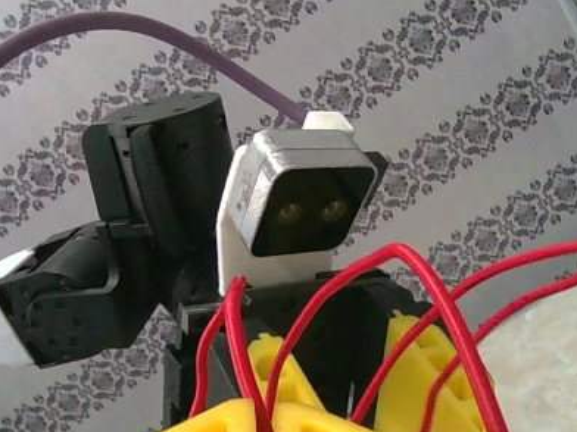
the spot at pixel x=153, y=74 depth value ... 69.2 centimeters
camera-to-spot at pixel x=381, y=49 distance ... 70.7 centimeters
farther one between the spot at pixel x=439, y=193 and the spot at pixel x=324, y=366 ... the spot at pixel x=439, y=193
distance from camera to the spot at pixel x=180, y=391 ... 21.8 centimeters
